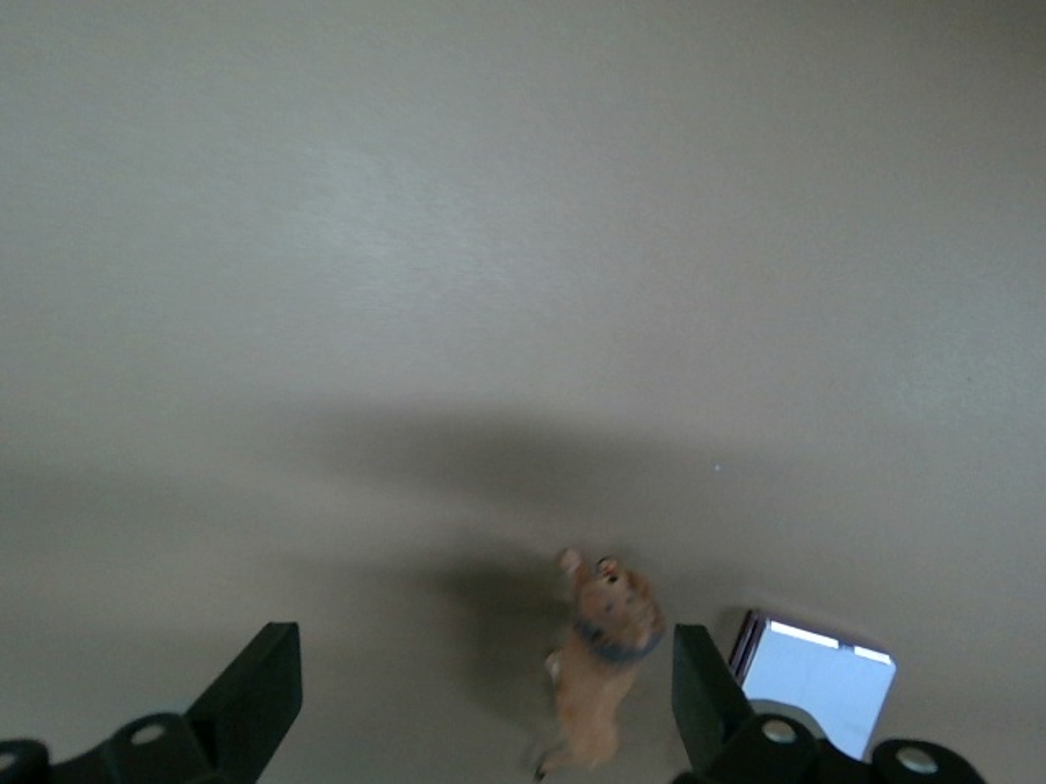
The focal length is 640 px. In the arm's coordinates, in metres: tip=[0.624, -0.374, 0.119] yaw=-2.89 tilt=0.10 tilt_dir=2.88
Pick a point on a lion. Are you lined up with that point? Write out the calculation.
Lion: at (598, 678)
Spot straight below the gripper: (481, 500)
Gap right in the image ≈ 0.043 m
Gap up in the image ≈ -0.058 m
Image right, in the arm's axes = (cos(yaw), sin(yaw)) = (cos(-2.89), sin(-2.89)) = (-0.969, -0.249)
Image up, in the arm's axes = (-sin(yaw), cos(yaw)) = (0.249, -0.969)
Move = gap right · image right + gap up · image up = 0.043 · (-0.969, -0.249) + (-0.058) · (0.249, -0.969) = (-0.056, 0.045) m
New position = tip + move = (0.624, -0.374) + (-0.056, 0.045) = (0.568, -0.329) m
Distance to move = √((-0.056)² + 0.045²) = 0.072 m
Lined up (within 0.02 m)? 0.072 ≥ 0.02, so no
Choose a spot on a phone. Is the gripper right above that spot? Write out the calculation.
Phone: at (819, 681)
Spot straight below the gripper: (481, 500)
Gap right in the image ≈ 0.154 m
Gap up in the image ≈ -0.090 m
Image right, in the arm's axes = (cos(yaw), sin(yaw)) = (cos(-2.89), sin(-2.89)) = (-0.969, -0.249)
Image up, in the arm's axes = (-sin(yaw), cos(yaw)) = (0.249, -0.969)
Move = gap right · image right + gap up · image up = 0.154 · (-0.969, -0.249) + (-0.090) · (0.249, -0.969) = (-0.172, 0.049) m
New position = tip + move = (0.624, -0.374) + (-0.172, 0.049) = (0.452, -0.325) m
Distance to move = √((-0.172)² + 0.049²) = 0.179 m
Lined up (within 0.02 m)? 0.179 ≥ 0.02, so no
